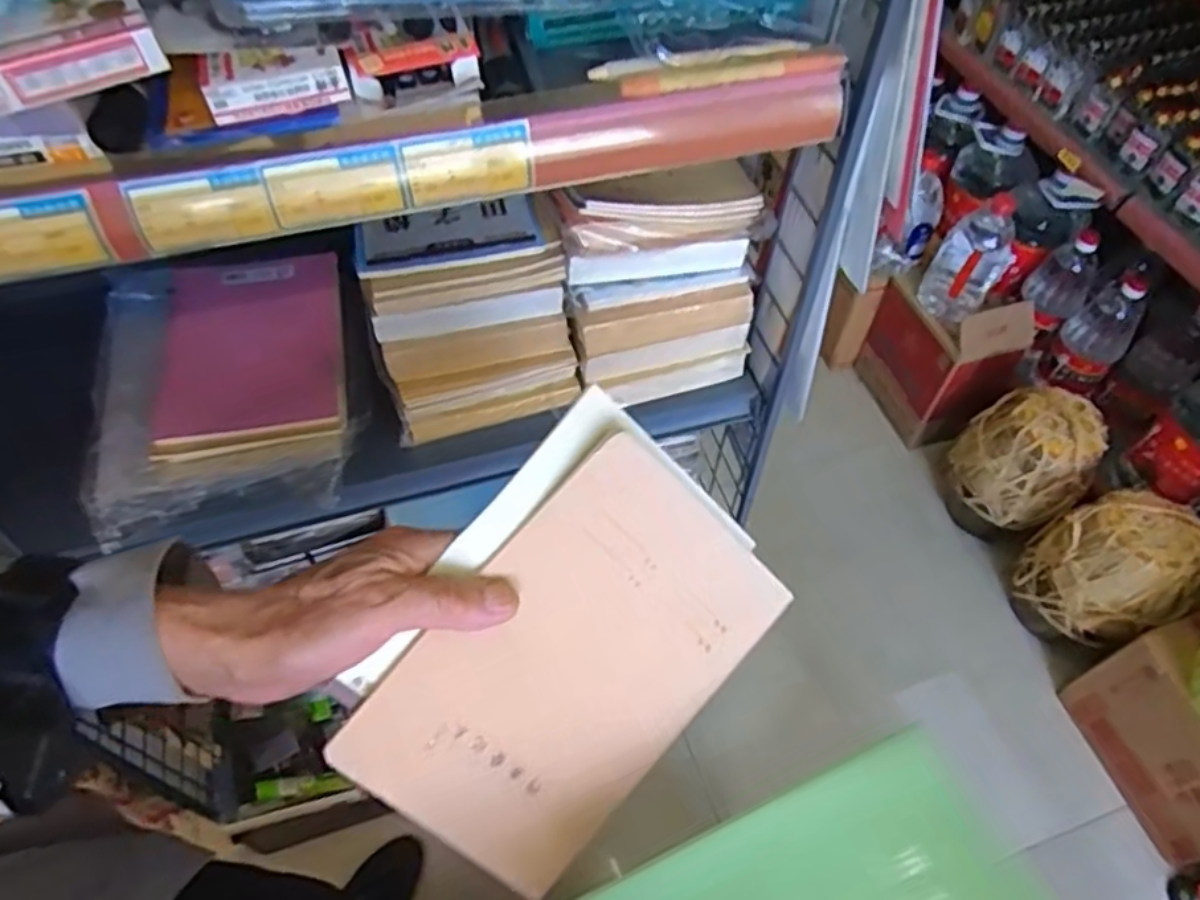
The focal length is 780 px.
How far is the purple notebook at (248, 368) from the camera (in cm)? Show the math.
Edges: (250, 262), (250, 448)
Real size ~ 16.1 cm
Size in the image = 448 - 262 = 186 px
Distance from the camera = focal length * real size / size in the image = 780 * 16.1 / 186 = 67.5 cm
